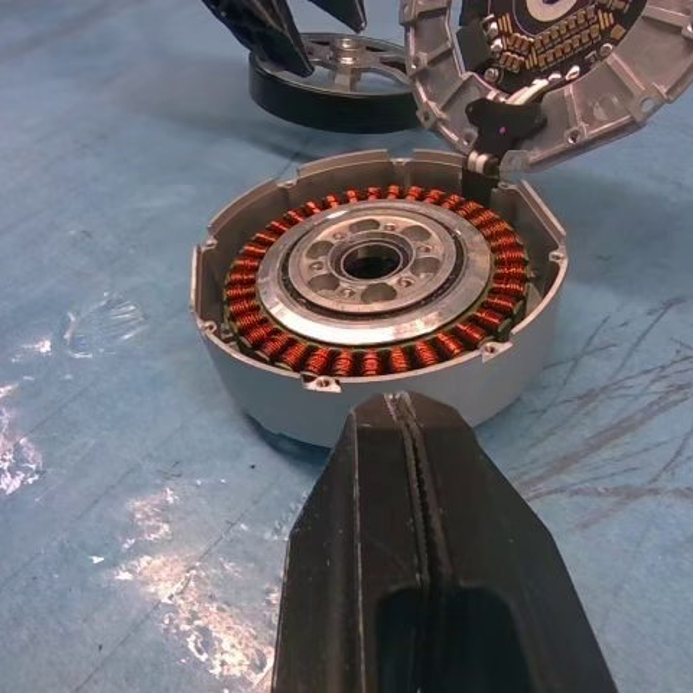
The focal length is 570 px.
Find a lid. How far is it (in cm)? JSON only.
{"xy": [602, 64], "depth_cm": 16.2}
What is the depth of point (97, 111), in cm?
37.4
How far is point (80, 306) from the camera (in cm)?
23.2
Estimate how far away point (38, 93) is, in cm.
41.3
